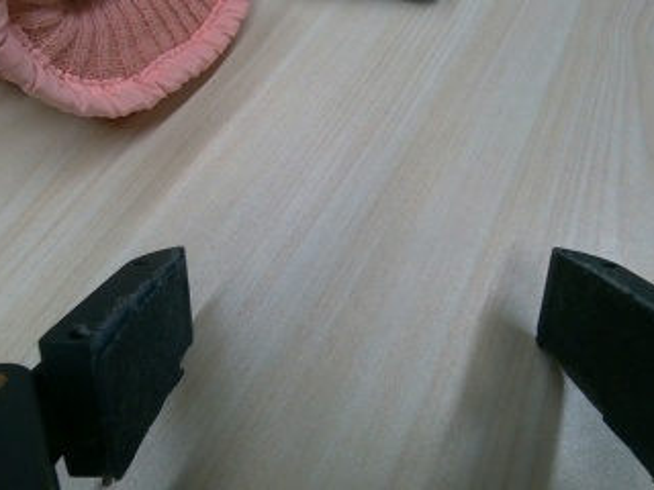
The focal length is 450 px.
The spot at pixel x=82, y=74 — depth (centimeters)? Use a full sentence.
=> From the viewpoint of this photo, the spot at pixel x=82, y=74 is 11.8 cm away.
In this image, which is closer: the spot at pixel x=542, y=25 or the spot at pixel x=409, y=319? Use a full sentence.
=> Out of the spot at pixel x=542, y=25 and the spot at pixel x=409, y=319, closest to the camera is the spot at pixel x=409, y=319.
Range to the spot at pixel x=648, y=366 (centimeters)? Use a full sentence.
=> The z-distance from the camera to the spot at pixel x=648, y=366 is 6.6 cm.
Taking the spot at pixel x=407, y=201 as the reference, how far behind it is the spot at pixel x=556, y=47 in depth (centimeters)? Use a full sentence.
=> Relative to the camera, the spot at pixel x=556, y=47 is deeper than the spot at pixel x=407, y=201 by 3.0 cm.
